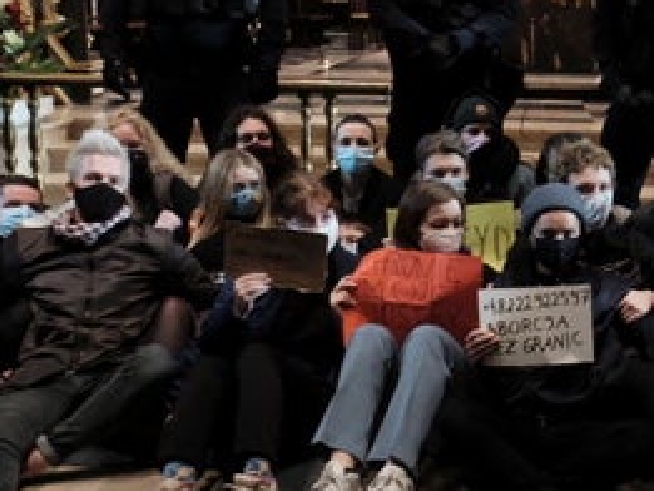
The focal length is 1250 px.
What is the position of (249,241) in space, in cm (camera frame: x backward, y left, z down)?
(-429, 25, -1)

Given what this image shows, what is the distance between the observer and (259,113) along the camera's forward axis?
5.27 metres

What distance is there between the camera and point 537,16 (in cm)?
1032

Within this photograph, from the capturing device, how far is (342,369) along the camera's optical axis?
4246mm

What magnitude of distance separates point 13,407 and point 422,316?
135 centimetres

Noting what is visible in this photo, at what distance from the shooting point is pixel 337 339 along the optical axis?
4.48 meters

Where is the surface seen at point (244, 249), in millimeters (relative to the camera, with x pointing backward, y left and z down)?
(-4300, 268, 13)

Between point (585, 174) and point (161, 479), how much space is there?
179 cm

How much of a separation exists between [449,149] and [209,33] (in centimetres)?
163

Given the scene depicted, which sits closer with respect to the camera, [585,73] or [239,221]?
[239,221]

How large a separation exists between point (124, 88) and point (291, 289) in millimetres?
2371

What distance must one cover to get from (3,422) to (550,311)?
1.76 meters

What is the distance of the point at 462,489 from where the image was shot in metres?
4.11

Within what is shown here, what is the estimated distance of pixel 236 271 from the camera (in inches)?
170

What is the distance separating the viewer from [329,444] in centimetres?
409

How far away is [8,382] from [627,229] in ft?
7.23

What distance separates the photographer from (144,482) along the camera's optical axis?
4.38 m

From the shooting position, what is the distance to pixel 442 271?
429 cm

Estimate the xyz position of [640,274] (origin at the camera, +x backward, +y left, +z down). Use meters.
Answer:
(-4.33, -1.11, 0.10)
